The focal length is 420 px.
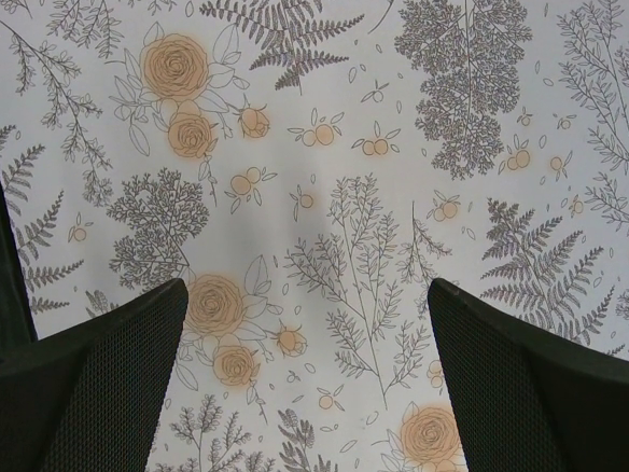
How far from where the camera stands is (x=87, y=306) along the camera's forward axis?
0.849 feet

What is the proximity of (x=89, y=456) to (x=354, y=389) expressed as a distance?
0.709 feet

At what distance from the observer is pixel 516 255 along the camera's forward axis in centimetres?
28.4

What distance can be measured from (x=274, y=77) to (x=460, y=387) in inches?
8.24

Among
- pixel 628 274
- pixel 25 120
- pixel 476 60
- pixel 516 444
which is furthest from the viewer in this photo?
pixel 628 274

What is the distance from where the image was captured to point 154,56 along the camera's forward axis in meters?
0.251

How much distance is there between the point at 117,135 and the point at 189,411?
178mm

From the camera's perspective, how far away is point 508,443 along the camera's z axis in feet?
0.293

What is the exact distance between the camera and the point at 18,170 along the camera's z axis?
0.248 m

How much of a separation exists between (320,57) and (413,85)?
0.201 ft

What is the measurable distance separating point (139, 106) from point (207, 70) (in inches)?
1.82

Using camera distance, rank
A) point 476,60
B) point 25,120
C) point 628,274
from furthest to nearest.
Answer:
point 628,274, point 476,60, point 25,120

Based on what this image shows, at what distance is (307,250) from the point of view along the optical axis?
27.0 cm

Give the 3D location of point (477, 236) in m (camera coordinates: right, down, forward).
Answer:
(0.108, 0.000, 0.280)

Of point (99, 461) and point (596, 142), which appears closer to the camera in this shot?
point (99, 461)

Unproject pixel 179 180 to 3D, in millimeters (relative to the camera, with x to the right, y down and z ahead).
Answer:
(-83, -34, 258)

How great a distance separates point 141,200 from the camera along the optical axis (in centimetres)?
25.7

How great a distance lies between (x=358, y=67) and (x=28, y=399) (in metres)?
0.248

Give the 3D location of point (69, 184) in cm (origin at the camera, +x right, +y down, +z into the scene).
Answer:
(-14.8, -3.1, 25.2)

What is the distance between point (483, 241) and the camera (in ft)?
0.921

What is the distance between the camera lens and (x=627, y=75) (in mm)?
282

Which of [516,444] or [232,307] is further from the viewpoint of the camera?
[232,307]

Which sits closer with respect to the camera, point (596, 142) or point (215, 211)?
point (215, 211)
